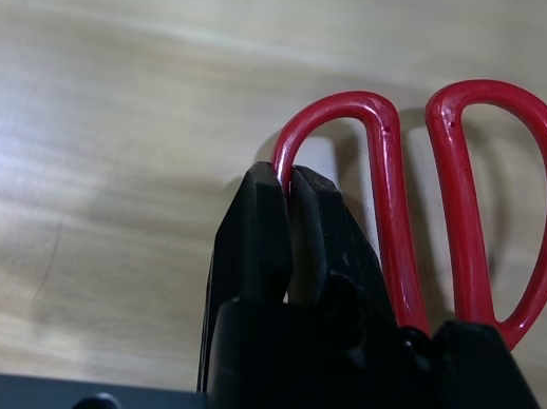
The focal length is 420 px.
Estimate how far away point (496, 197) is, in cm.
15.0
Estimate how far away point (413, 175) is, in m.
0.152
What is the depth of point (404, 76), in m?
0.159
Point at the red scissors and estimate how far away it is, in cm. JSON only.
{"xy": [473, 304], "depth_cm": 11.1}
